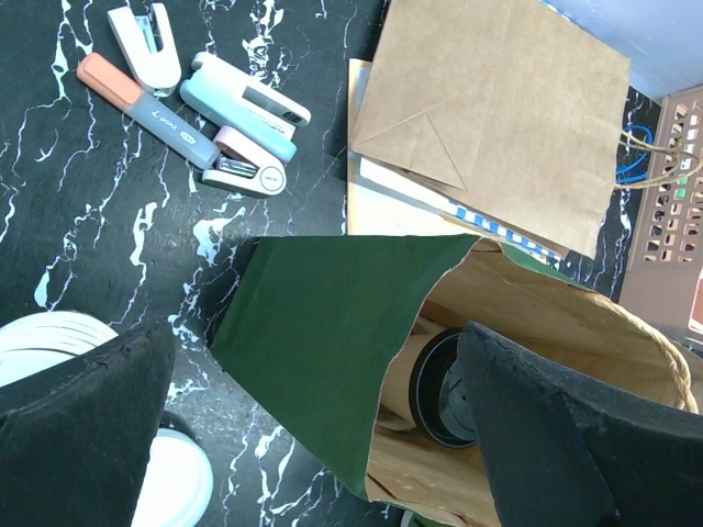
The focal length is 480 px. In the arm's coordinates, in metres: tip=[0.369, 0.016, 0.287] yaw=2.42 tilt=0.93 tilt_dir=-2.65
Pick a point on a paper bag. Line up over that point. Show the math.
Paper bag: at (490, 112)
Where the gripper would land: (178, 281)
Offset right in the image ≈ 0.303 m
Offset up in the image ≈ 0.170 m
Image right, in the arm's axes = (cos(yaw), sin(yaw)) = (cos(2.42), sin(2.42)) = (-0.751, 0.661)
Image up, in the arm's axes = (-sin(yaw), cos(yaw)) = (-0.661, -0.751)
Move = offset right * image right + offset up * image up = 0.303 * (-0.751, 0.661) + 0.170 * (-0.661, -0.751) = (-0.340, 0.073) m
Target = tip + move = (0.369, 0.016) + (-0.340, 0.073) = (0.029, 0.089) m
Distance to move = sqrt((-0.340)^2 + 0.073^2) = 0.348 m
Lined up to begin with (within 0.02 m)? 0.348 >= 0.02, so no
